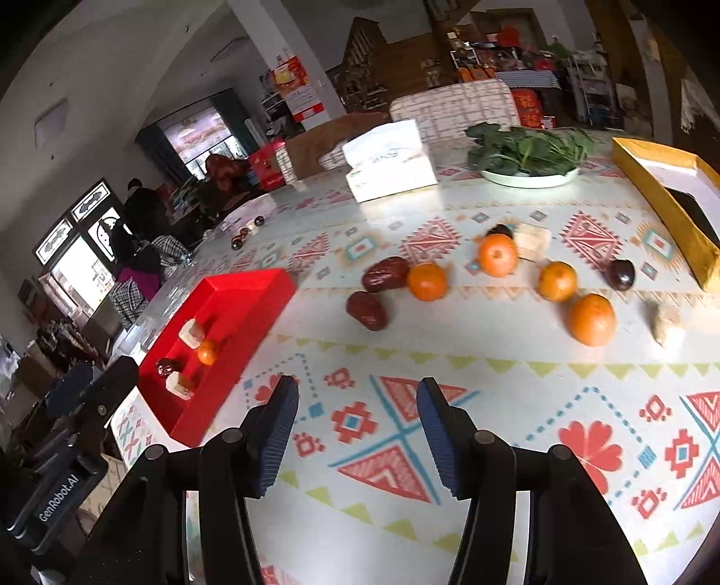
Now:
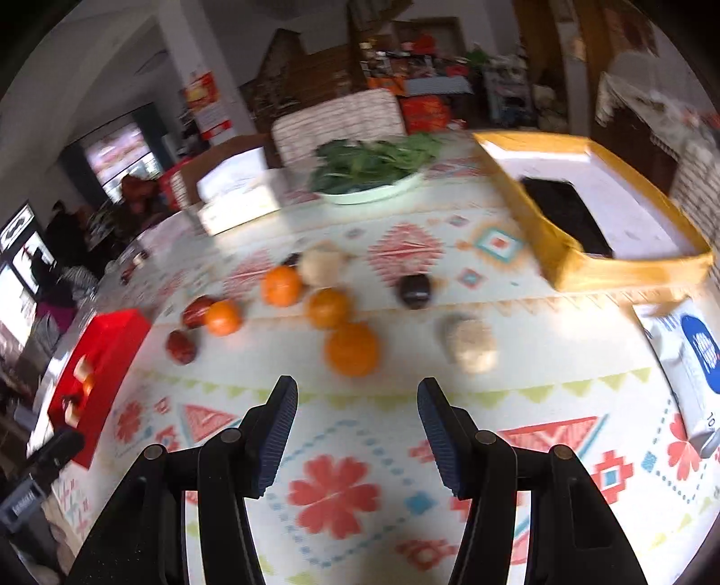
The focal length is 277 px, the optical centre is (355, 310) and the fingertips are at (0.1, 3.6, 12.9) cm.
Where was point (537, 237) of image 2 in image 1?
[688, 243]
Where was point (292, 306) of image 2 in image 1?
[508, 277]
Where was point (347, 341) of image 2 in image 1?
[600, 313]
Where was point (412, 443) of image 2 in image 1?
[640, 406]
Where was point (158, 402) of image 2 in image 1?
[330, 374]
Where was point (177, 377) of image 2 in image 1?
[361, 345]
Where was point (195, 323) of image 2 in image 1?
[381, 286]
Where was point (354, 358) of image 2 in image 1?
[605, 330]
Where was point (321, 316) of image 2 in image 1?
[558, 288]
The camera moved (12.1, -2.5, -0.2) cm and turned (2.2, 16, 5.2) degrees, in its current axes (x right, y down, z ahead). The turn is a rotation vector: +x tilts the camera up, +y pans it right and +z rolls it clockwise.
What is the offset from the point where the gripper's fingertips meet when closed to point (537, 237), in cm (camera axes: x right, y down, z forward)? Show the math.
Same point in image 1: (688, 243)
Lens distortion: too large to triangulate
Estimated depth ≈ 18.7 cm
Right of the camera ≈ 15.1 cm
Down from the camera ≈ -6.1 cm
From the fingertips = (right, down, depth) − fingertips = (15.1, -6.1, 18.7) − (0.1, 3.6, 12.9) = (15.0, -9.7, 5.8) cm
Between the fingers? no
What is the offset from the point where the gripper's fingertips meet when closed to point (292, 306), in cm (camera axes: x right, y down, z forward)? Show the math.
Same point in image 1: (508, 277)
Lens distortion: too large to triangulate
Estimated depth ≈ 24.7 cm
Right of the camera = (x − centre x) × depth ÷ focal length = (292 − 355) × 24.7 ÷ 277 = -5.6 cm
Down from the camera = (y − centre y) × depth ÷ focal length = (306 − 310) × 24.7 ÷ 277 = -0.4 cm
From the fingertips = (right, down, depth) − fingertips = (-5.6, -0.4, 24.7) − (0.1, 3.6, 12.9) = (-5.7, -4.0, 11.8) cm
Between the fingers? no
